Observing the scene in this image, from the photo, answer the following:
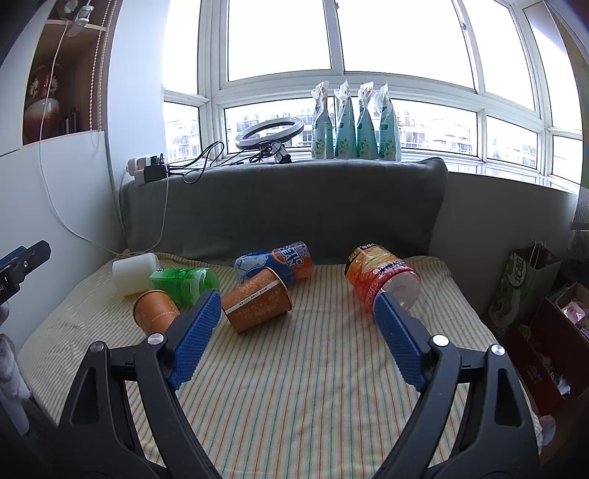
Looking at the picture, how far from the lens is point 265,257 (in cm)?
36.0

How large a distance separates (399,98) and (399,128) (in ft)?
0.563

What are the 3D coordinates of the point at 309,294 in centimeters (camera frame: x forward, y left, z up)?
(36.1, -2.2, -9.9)

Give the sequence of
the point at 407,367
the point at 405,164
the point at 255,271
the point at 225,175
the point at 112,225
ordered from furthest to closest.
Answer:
the point at 112,225 > the point at 225,175 > the point at 405,164 > the point at 255,271 > the point at 407,367

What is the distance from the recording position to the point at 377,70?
0.942 metres

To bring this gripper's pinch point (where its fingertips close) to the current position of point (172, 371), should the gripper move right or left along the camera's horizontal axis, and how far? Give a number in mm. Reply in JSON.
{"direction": "left", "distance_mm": 43}

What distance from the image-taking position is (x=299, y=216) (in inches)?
18.13

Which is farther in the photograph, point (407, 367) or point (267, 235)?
point (267, 235)

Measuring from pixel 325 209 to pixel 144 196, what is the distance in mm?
468

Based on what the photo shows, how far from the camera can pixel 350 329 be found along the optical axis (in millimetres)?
278

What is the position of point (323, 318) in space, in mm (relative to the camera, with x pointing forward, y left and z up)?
(306, -39, -120)

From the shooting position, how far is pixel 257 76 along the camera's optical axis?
3.326ft

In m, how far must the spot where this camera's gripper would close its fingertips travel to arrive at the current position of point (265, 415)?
0.151

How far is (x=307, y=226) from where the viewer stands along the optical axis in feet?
1.528

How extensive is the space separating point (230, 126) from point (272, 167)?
3.110 feet

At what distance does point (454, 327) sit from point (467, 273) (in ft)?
1.035

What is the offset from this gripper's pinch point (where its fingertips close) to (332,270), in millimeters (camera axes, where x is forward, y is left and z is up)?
(292, -69, -33)

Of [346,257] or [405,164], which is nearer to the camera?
[405,164]

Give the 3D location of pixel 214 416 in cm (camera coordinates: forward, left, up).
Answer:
(16.3, 8.2, -18.5)

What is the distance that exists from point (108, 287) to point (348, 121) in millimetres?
725

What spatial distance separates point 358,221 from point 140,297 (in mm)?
411

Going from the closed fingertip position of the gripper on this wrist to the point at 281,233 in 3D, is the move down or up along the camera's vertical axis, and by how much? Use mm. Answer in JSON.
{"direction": "up", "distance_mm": 37}

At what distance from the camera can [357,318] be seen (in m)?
0.296

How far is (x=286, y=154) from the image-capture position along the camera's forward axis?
467mm

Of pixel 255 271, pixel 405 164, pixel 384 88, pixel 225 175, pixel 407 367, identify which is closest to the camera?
pixel 407 367

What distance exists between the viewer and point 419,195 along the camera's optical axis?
40.7 cm
